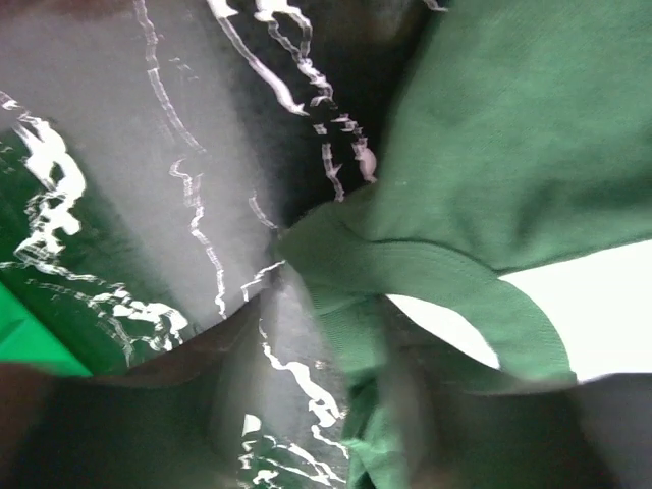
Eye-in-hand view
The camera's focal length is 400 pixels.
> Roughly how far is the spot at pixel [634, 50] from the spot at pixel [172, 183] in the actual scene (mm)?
130 millimetres
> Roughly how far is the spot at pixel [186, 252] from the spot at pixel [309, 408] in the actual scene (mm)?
103 millimetres
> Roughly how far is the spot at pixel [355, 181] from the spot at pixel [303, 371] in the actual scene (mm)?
99 millimetres
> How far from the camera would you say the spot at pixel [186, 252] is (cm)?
14.7 centimetres
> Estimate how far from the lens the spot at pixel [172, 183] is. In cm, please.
13.1 centimetres
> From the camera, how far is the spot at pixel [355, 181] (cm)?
12.4 centimetres
